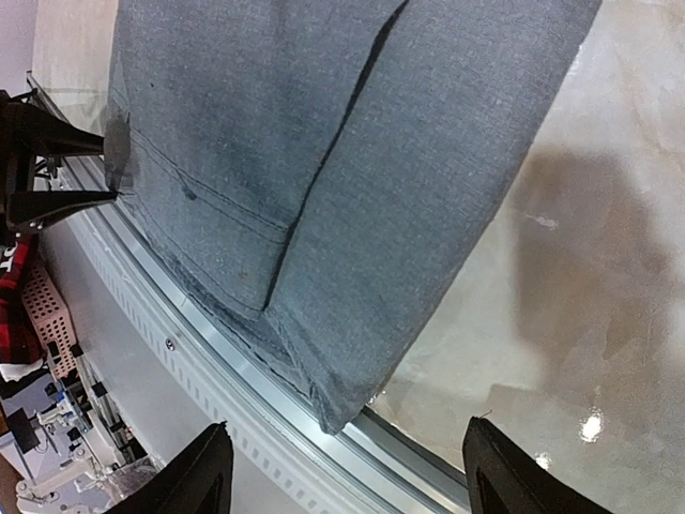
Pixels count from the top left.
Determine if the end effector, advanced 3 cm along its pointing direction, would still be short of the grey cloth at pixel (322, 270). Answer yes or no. yes
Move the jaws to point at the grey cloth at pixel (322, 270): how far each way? 0.9 cm to the left and 2.5 cm up
